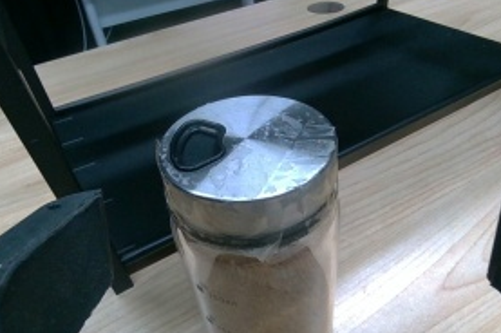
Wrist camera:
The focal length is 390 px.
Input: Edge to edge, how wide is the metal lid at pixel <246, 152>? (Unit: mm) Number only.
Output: 48
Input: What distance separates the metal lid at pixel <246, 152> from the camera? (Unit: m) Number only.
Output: 0.109
